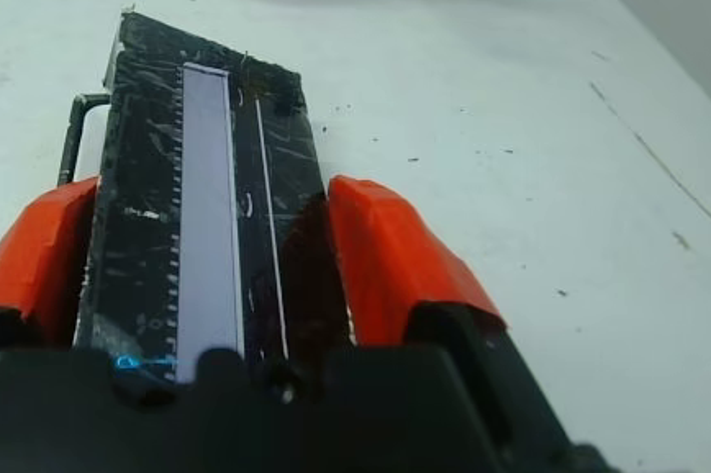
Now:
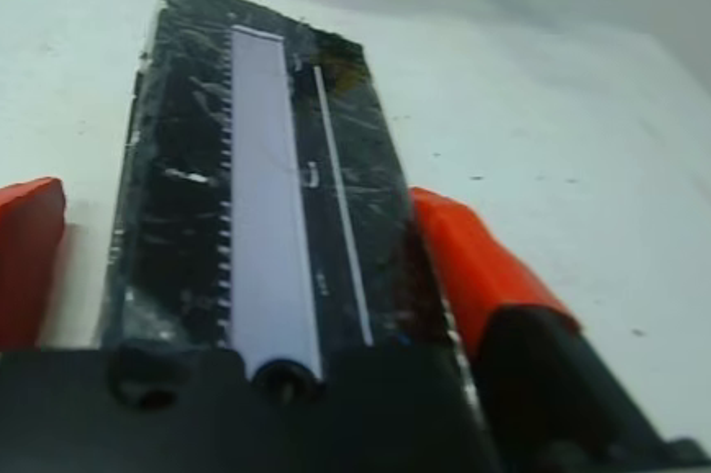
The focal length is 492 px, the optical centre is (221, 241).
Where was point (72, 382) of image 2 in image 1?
on the gripper
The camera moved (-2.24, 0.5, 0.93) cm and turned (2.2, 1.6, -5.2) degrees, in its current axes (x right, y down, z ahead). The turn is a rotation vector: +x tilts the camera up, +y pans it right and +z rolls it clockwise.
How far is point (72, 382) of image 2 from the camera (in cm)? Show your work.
Same point in image 1: it moves with the camera, so can't triangulate
Estimated depth ≈ 5.7 cm
